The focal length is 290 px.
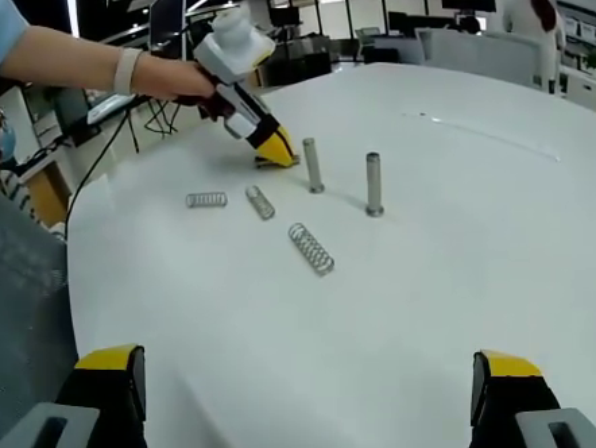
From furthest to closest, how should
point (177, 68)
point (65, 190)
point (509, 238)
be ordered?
point (65, 190) → point (177, 68) → point (509, 238)

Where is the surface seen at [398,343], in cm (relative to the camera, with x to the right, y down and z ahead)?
(6.1, 7.2, 15.5)

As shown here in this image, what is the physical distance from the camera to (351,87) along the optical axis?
2.267 feet

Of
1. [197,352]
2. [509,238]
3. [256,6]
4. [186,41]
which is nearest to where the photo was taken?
[197,352]

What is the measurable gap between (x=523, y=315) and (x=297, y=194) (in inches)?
9.55

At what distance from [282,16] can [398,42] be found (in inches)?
78.00

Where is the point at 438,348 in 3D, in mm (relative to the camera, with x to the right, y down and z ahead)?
(85, 75, 145)

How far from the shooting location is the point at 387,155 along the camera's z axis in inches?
13.53

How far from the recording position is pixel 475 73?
866 millimetres

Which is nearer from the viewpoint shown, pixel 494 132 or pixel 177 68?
pixel 177 68

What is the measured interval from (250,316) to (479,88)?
2.640 ft

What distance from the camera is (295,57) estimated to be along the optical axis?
4593 millimetres

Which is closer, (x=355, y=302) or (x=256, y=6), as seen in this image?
(x=355, y=302)

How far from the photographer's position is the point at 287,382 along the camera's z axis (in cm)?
14.8

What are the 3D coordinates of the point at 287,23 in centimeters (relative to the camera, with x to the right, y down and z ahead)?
(-18.7, -345.3, 405.4)

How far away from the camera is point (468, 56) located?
0.85 m

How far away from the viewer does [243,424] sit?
0.13m

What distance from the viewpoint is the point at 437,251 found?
0.21m

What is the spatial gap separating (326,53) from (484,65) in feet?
14.83

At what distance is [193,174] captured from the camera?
0.40 meters

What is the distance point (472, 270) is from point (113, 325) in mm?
295

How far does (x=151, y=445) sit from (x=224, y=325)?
0.10 m

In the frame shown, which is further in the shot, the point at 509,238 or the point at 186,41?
the point at 186,41
